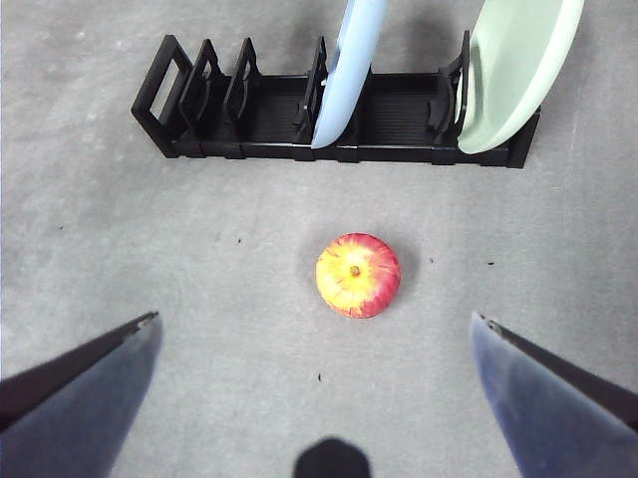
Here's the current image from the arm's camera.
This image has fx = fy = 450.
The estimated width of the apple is 7 cm.
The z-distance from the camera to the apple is 37 cm.
